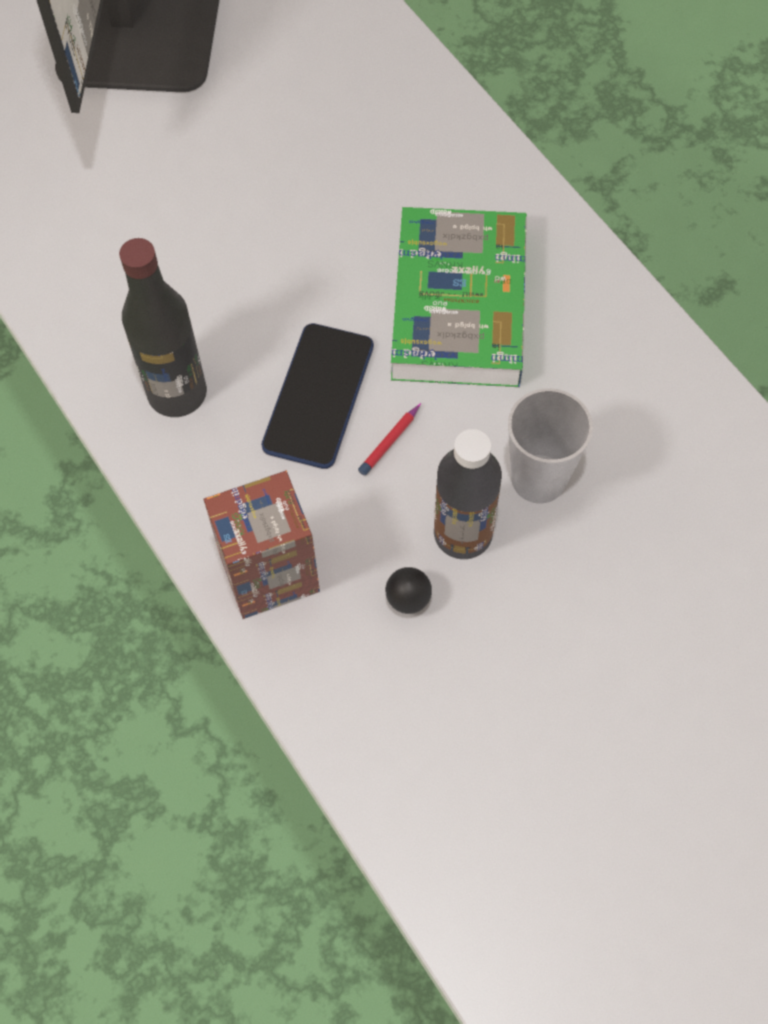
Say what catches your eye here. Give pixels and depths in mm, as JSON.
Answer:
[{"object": "bottle", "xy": [160, 334], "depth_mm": 1220}, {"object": "phone", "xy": [318, 396], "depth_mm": 1349}]

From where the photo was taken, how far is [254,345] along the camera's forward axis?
1.38 meters

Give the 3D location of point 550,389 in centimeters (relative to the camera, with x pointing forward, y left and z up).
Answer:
(123.7, -15.0, 11.0)

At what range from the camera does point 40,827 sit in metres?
1.83

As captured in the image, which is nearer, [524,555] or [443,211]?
[524,555]

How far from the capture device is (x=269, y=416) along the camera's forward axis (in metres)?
1.35

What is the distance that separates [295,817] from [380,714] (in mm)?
668

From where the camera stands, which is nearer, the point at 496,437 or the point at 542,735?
the point at 542,735

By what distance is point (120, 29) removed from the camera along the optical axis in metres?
1.55

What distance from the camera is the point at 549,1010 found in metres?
1.11

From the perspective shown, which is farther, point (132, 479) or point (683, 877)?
point (132, 479)

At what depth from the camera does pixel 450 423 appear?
52.94 inches

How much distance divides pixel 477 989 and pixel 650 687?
0.30 m

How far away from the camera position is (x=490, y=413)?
134.9cm

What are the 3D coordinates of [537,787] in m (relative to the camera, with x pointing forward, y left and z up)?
(1.192, -0.133, -0.239)

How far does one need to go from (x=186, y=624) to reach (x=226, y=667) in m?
0.09

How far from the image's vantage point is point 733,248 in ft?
7.29

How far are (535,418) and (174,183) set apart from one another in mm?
493
